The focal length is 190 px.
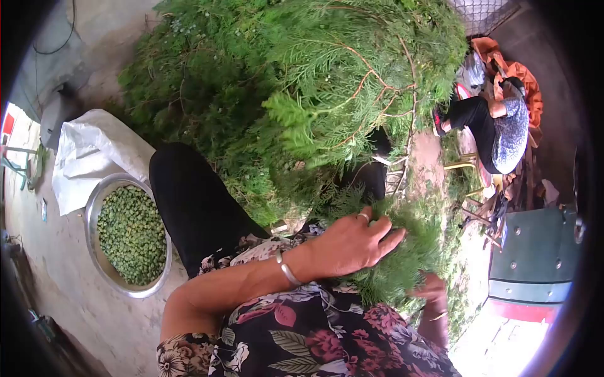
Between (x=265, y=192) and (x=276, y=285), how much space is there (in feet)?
1.727

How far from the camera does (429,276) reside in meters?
0.236

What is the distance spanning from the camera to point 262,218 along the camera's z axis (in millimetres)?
714

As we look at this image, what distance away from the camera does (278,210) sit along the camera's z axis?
2.447 feet

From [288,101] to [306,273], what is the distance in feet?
0.662

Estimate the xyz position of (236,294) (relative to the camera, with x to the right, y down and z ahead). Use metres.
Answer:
(-0.075, 0.148, 0.212)

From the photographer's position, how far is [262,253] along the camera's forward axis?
328 millimetres

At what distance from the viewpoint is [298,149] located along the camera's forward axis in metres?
0.287

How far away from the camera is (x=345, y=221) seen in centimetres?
26.1

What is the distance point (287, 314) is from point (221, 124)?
0.620m

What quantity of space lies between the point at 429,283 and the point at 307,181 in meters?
0.319

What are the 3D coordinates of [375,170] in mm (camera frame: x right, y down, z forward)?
(169, -21, 374)

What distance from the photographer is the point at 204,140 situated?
0.692 m

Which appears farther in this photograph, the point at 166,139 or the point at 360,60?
the point at 166,139

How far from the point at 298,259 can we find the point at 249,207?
504mm

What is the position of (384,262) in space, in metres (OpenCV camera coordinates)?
(0.134, 0.120, 0.245)

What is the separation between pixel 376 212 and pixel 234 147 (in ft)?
1.693

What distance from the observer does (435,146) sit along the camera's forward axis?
1028mm

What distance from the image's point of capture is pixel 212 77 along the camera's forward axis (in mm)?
629
